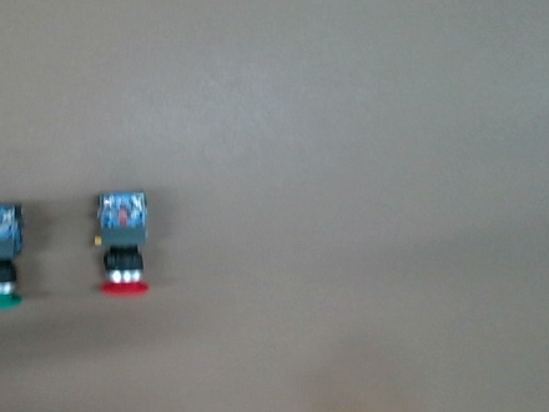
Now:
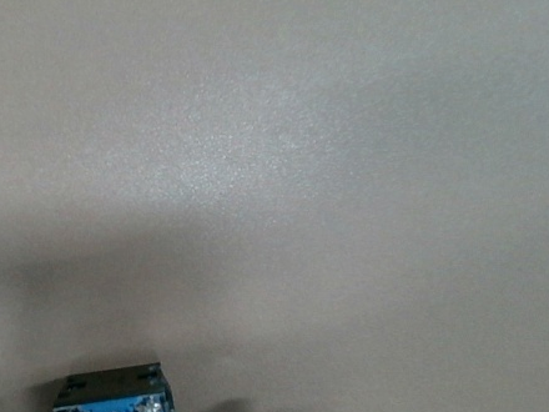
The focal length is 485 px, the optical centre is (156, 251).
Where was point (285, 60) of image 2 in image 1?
[217, 61]
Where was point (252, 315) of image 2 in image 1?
[189, 173]
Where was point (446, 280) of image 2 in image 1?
[276, 169]
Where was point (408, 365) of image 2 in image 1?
[255, 205]
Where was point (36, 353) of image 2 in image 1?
[93, 178]
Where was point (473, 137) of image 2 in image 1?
[296, 107]
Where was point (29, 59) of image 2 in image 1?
[106, 46]
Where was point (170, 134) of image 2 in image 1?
[163, 88]
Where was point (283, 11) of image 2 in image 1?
[219, 40]
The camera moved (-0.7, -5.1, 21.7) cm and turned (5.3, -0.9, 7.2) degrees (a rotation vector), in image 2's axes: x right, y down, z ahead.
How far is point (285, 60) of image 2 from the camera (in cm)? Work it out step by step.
Match in image 1: (217, 61)
Lens distortion: small
Corrected for the turn = (217, 61) rotated by (-5.3, 0.9, -7.2) degrees = (202, 104)
Disparity in x = 202 − 285 = -83 px
Pixels from centre = 202 − 156 = 46 px
Depth = (focal length × move right − pixels from centre × move ahead) ÷ disparity = (485 × (-0.7) − 46 × 21.7) ÷ (-83) = (-339.5 − 998.2) ÷ (-83) = -1337.7 ÷ (-83) = 16.1 cm
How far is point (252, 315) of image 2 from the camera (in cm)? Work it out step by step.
Match in image 1: (189, 173)
Lens distortion: small
Corrected for the turn = (189, 173) rotated by (-5.3, 0.9, -7.2) degrees = (189, 214)
Disparity in y = 214 − 315 = -101 px
Pixels from centre = 214 − 251 = -37 px
Depth = (focal length × move down − pixels from centre × move ahead) ÷ disparity = (485 × (-5.1) − (-37) × 21.7) ÷ (-101) = (-2473.5 − (-802.9)) ÷ (-101) = -1670.6 ÷ (-101) = 16.5 cm
